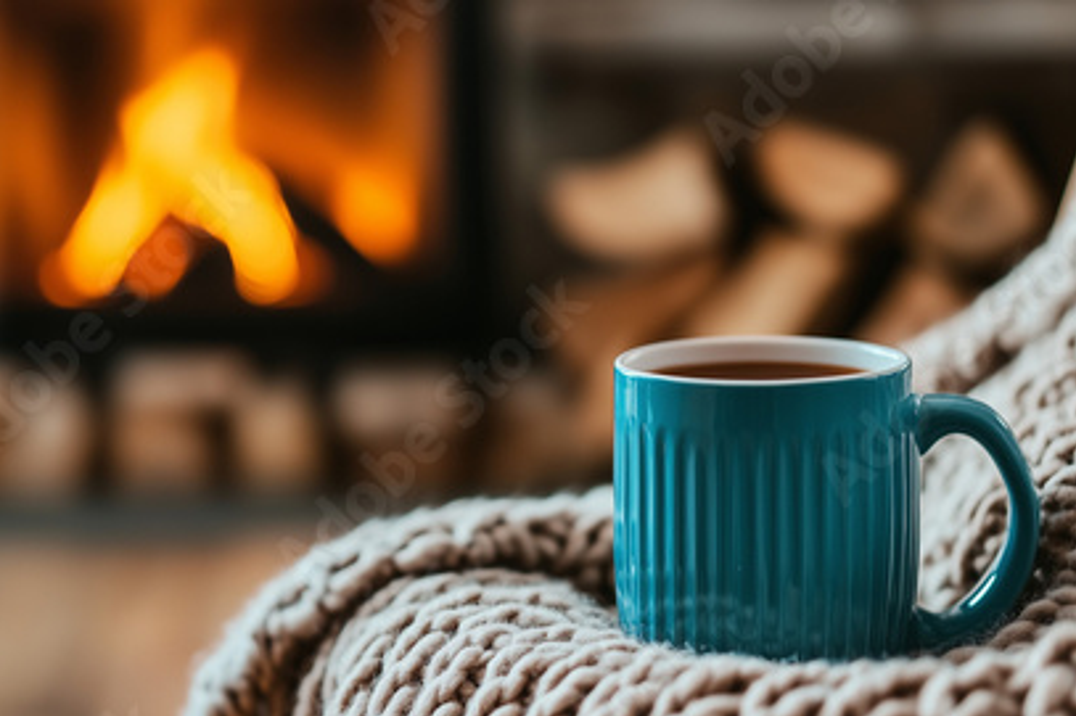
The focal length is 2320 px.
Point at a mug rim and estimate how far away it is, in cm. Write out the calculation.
Position in the image: (762, 352)
Endpoints: (617, 358), (908, 358)
Size in the image = 908 - 617 = 291 px
Real size: about 8.7 cm
Distance = focal length * real size / size in the image = 2320 * 8.7 / 291 = 69.4 cm
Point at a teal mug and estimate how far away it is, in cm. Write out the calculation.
Position in the image: (794, 498)
Endpoints: (619, 461), (1032, 556)
Size in the image = sqrt((1032 - 619)^2 + (556 - 461)^2) = 424 px
Real size: about 12.1 cm
Distance = focal length * real size / size in the image = 2320 * 12.1 / 424 = 66.2 cm
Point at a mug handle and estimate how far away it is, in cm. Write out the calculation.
Position in the image: (1021, 519)
Endpoints: (974, 400), (982, 630)
Size in the image = sqrt((982 - 974)^2 + (630 - 400)^2) = 230 px
Real size: about 6.6 cm
Distance = focal length * real size / size in the image = 2320 * 6.6 / 230 = 66.6 cm
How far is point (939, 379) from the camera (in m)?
0.762
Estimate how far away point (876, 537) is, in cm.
66.0
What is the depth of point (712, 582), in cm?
66.0
